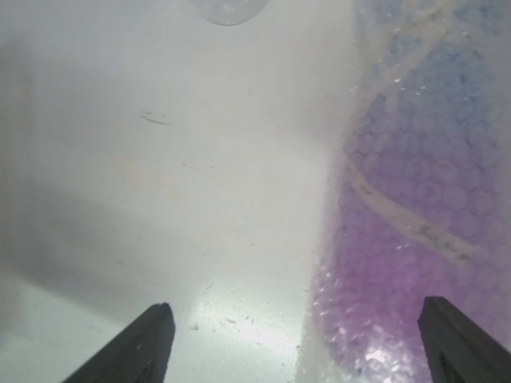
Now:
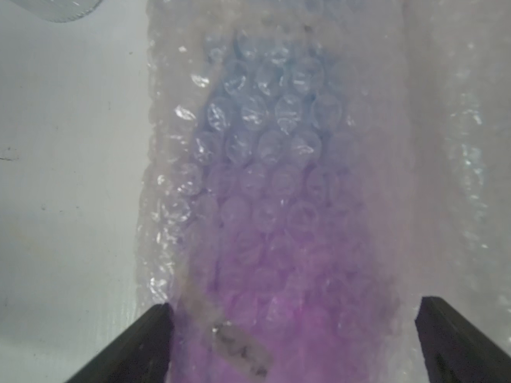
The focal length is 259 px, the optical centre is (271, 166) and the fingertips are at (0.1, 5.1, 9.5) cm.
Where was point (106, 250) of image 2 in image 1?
[229, 203]
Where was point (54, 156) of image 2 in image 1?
[198, 125]
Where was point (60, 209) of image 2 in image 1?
[197, 167]
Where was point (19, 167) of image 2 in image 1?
[170, 130]
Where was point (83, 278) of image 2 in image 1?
[207, 224]
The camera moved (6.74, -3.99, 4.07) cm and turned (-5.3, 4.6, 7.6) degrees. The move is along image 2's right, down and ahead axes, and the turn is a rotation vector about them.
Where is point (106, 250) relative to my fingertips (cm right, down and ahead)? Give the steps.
In image 1: (229, 203)
Lens distortion: small
With the camera's turn undone = (229, 203) rotated by (5.3, -4.6, -7.6) degrees = (212, 186)
Parallax in x = 212 - 106 = 106 px
Pixels from centre = 212 - 271 = -59 px
Depth = (focal length × move right - pixels from centre × move ahead) / parallax = (259 × 6.74 - (-59) × 4.07) / 106 = (1745.66 - (-240.13)) / 106 = 1985.79 / 106 = 18.7 cm
Right of the camera ≈ -12.0 cm
Down from the camera ≈ 5.7 cm
From the fingertips = (right, down, depth) - fingertips = (-12.0, 5.7, 18.7) - (0.1, 5.1, 9.5) = (-12.1, 0.6, 9.2) cm
Is that point where the fingertips would close? no
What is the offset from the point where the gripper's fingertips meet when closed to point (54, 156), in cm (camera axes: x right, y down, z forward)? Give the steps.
In image 1: (198, 125)
Lens distortion: small
With the camera's turn undone = (198, 125) rotated by (5.3, -4.6, -7.6) degrees = (167, 111)
Parallax in x = 167 - 54 = 113 px
Pixels from centre = 167 - 271 = -104 px
Depth = (focal length × move right - pixels from centre × move ahead) / parallax = (259 × 6.74 - (-104) × 4.07) / 113 = (1745.66 - (-423.28)) / 113 = 2168.94 / 113 = 19.2 cm
Right of the camera ≈ -16.3 cm
Down from the camera ≈ -0.7 cm
From the fingertips = (right, down, depth) - fingertips = (-16.3, -0.7, 19.2) - (0.1, 5.1, 9.5) = (-16.4, -5.8, 9.7) cm
Is that point where the fingertips would close? no
